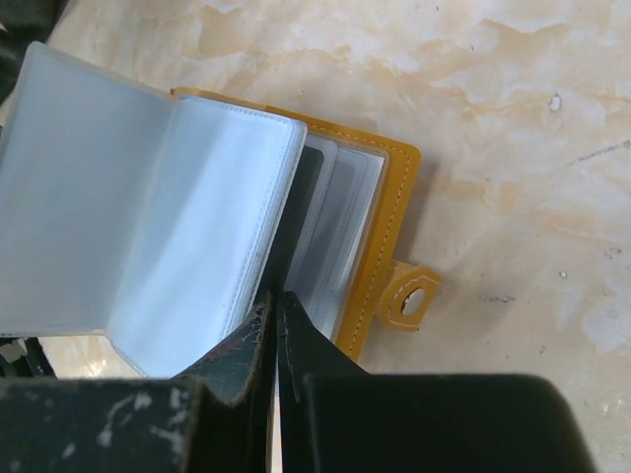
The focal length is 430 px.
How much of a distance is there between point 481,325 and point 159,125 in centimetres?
13.2

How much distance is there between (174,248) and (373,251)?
6.4 cm

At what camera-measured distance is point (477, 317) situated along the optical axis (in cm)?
15.5

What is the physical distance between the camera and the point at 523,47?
0.503 feet

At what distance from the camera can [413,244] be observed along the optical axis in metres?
0.167

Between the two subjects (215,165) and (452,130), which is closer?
(215,165)

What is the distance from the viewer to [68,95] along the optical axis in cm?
12.1

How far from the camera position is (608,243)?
0.138 meters

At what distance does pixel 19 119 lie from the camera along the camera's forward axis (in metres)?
0.116

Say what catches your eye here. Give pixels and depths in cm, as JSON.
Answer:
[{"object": "thin slit", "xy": [294, 219], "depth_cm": 13.8}]

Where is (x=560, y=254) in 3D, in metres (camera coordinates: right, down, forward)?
(0.080, 0.006, 0.144)

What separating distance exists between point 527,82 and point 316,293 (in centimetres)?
10.4

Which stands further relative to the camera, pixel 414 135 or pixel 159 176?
pixel 414 135

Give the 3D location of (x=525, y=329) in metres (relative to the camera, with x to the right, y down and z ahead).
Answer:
(0.071, 0.032, 0.147)

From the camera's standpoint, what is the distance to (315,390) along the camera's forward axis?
35 mm

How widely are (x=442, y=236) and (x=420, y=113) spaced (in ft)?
0.160

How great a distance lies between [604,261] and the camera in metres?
0.138

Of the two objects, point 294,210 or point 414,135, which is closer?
point 294,210
